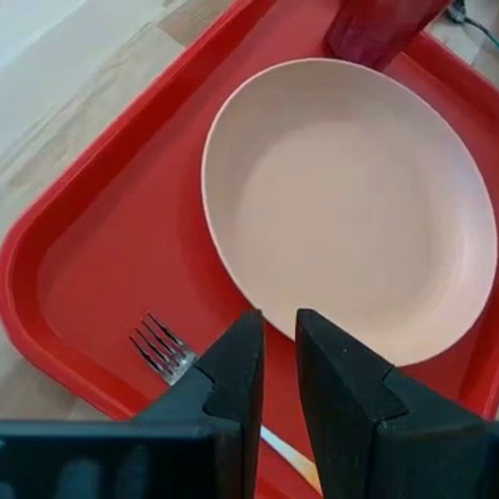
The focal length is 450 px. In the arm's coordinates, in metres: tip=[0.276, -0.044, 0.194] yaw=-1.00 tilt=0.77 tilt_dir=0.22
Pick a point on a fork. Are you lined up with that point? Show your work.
Fork: pixel (171, 358)
Spot straight below the gripper: (161, 389)
Error right in the picture ≈ 0.005 m
Error up in the picture ≈ 0.021 m
Picture right, in the arm's axes = (cos(yaw), sin(yaw)) = (cos(-1.00), sin(-1.00)) = (0.540, -0.841)
Picture up, in the arm's axes = (-sin(yaw), cos(yaw)) = (0.841, 0.540)
Move = error right * picture right + error up * picture up = 0.005 * (0.540, -0.841) + 0.021 * (0.841, 0.540) = (0.020, 0.007) m
Goal = tip + move = (0.276, -0.044) + (0.020, 0.007) = (0.296, -0.037) m
Distance to move = sqrt(0.020^2 + 0.007^2) = 0.021 m
Lined up (within 0.02 m)? 0.021 >= 0.02, so no
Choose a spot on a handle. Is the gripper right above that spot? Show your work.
Handle: pixel (297, 459)
Spot straight below the gripper: (161, 389)
Error right in the picture ≈ 0.094 m
Error up in the picture ≈ -0.045 m
Picture right, in the arm's axes = (cos(yaw), sin(yaw)) = (cos(-1.00), sin(-1.00)) = (0.540, -0.841)
Picture up, in the arm's axes = (-sin(yaw), cos(yaw)) = (0.841, 0.540)
Move = error right * picture right + error up * picture up = 0.094 * (0.540, -0.841) + (-0.045) * (0.841, 0.540) = (0.013, -0.103) m
Goal = tip + move = (0.276, -0.044) + (0.013, -0.103) = (0.289, -0.147) m
Distance to move = sqrt(0.013^2 + (-0.103)^2) = 0.104 m
Lined up (within 0.02 m)? 0.104 >= 0.02, so no
